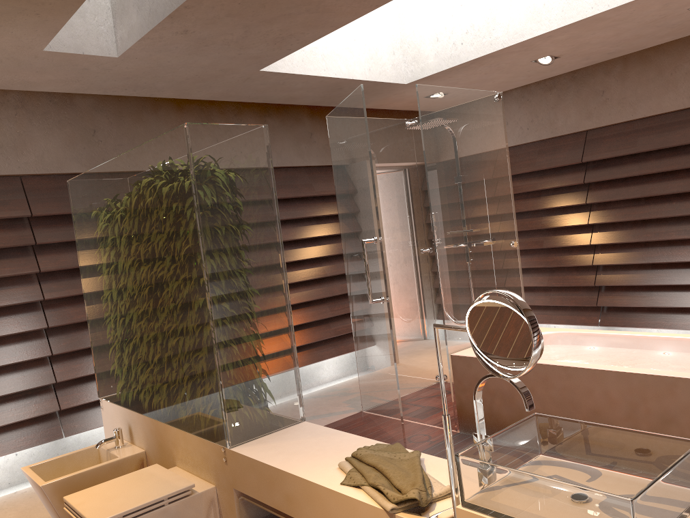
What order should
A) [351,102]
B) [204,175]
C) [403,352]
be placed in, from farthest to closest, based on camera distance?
[403,352], [351,102], [204,175]

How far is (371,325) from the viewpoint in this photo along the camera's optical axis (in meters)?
4.01

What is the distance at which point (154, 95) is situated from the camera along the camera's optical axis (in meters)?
4.41

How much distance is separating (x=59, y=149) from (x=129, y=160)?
200 cm

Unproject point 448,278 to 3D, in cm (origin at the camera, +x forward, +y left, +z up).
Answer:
(386, -66, -12)

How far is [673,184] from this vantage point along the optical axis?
498cm

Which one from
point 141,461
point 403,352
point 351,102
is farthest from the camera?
point 403,352

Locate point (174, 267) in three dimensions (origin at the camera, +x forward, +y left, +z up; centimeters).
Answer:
(239, 67, -3)

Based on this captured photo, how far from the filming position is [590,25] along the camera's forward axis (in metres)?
4.00

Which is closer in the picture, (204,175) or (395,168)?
(204,175)

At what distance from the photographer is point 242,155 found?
2.31 metres

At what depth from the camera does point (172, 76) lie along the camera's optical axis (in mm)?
3972

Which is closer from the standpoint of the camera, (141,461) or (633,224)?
(141,461)

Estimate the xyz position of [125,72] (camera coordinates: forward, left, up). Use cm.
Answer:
(376, 137, 116)

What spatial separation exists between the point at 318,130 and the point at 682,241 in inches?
131

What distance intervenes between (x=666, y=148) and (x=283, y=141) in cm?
327

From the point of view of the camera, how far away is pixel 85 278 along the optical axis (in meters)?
3.24

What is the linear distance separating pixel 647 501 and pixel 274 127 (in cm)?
475

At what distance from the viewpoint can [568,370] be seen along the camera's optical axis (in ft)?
10.5

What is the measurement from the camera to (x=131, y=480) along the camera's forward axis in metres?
2.41

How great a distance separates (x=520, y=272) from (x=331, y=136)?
5.51ft

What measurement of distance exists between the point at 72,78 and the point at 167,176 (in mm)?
1914

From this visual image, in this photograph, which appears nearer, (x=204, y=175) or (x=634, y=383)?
(x=204, y=175)
